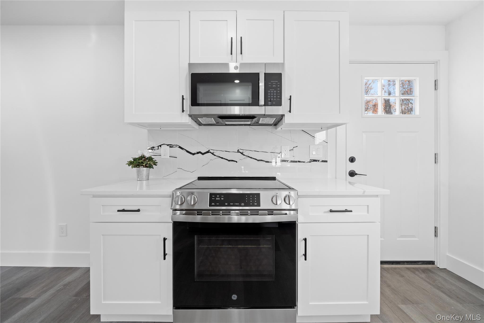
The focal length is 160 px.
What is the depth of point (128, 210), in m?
0.987
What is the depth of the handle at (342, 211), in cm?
99.3
